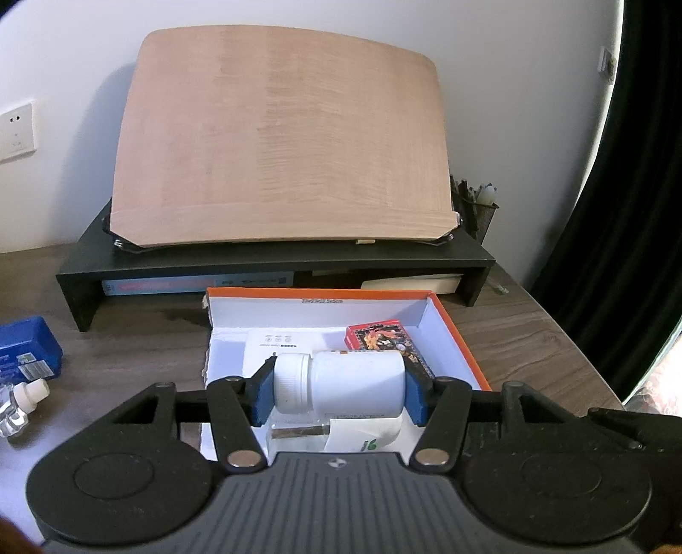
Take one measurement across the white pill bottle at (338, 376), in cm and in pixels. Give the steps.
True span ≈ 2.8 cm
Opposite edges: (338, 351), (340, 418)
Apparent span = √((340 - 338)² + (418 - 351)²) = 67 px
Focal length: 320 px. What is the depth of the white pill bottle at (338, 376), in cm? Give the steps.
Distance from the camera = focal length × true span / apparent span = 320 × 2.8 / 67 = 13.4 cm
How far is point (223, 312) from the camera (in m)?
0.289
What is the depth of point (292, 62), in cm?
29.4
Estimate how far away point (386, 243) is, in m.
0.336
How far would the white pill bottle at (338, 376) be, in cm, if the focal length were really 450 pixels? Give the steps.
Distance from the camera = focal length × true span / apparent span = 450 × 2.8 / 67 = 18.8 cm
